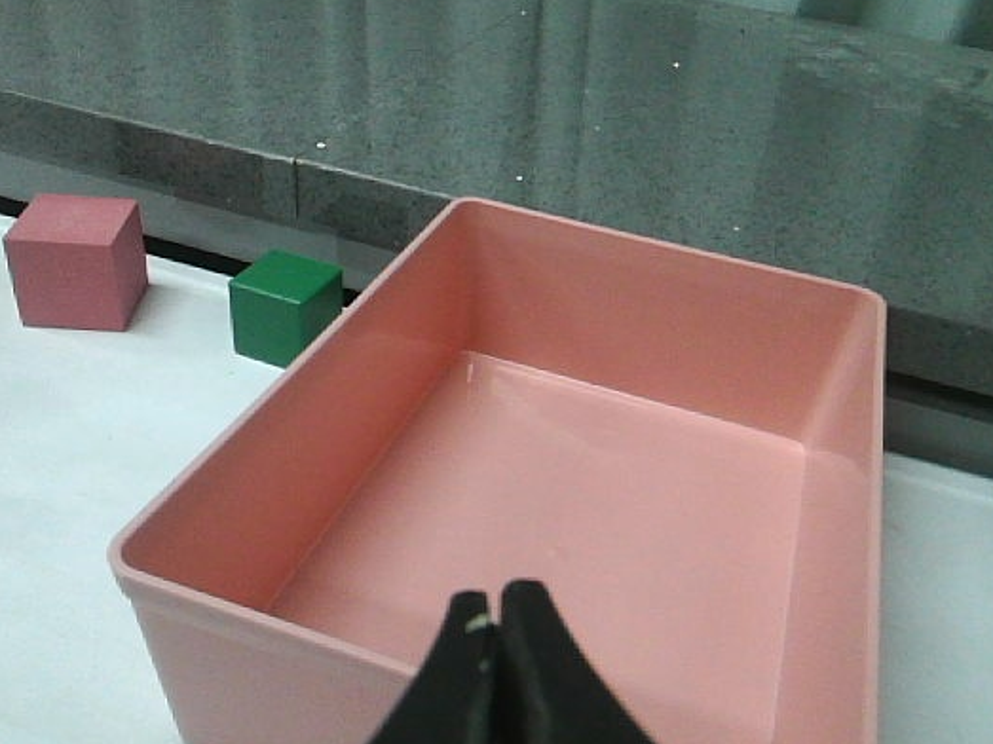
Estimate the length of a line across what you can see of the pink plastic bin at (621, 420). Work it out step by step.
Actual span ≈ 24.6 cm
Edges: (190, 465), (878, 566)
Span in the image = √((878 - 190)² + (566 - 465)²) = 695 px
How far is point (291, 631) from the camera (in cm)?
28.2
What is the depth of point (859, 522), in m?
0.367
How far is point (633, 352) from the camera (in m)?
0.548
